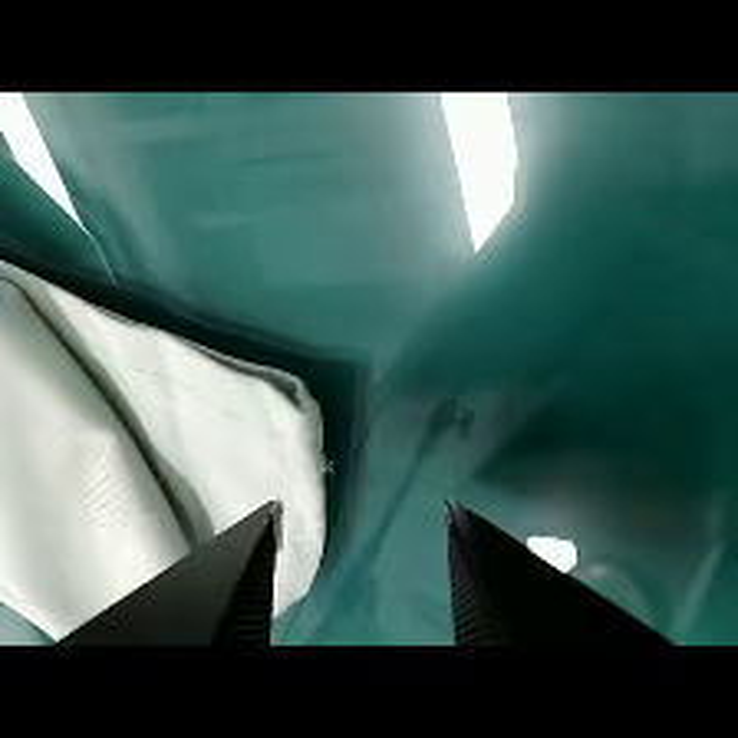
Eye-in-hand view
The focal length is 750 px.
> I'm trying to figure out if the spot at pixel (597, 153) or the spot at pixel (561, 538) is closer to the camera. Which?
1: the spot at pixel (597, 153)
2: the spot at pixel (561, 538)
1
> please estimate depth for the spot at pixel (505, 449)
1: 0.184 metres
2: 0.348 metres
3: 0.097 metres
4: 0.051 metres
1
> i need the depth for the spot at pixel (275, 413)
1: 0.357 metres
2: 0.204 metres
2
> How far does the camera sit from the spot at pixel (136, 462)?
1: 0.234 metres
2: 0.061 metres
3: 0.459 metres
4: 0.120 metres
1
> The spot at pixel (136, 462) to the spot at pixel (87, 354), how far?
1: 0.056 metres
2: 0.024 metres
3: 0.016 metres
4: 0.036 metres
4
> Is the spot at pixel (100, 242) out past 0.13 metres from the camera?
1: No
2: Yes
2
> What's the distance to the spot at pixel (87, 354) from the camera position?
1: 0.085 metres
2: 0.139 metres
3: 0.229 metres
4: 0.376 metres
3
